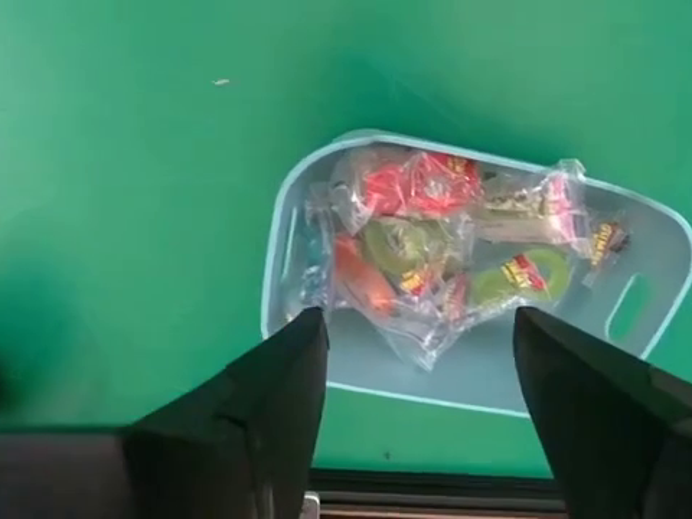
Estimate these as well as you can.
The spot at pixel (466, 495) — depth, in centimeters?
Its depth is about 30.5 cm.
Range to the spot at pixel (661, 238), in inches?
It's 6.7 in away.
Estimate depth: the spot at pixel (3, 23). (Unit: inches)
Looks like 7.7 in.
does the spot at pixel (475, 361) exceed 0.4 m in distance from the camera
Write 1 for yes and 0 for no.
0
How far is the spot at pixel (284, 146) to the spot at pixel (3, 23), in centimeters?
~12.0 cm
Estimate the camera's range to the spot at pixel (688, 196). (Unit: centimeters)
21.1 cm or so.
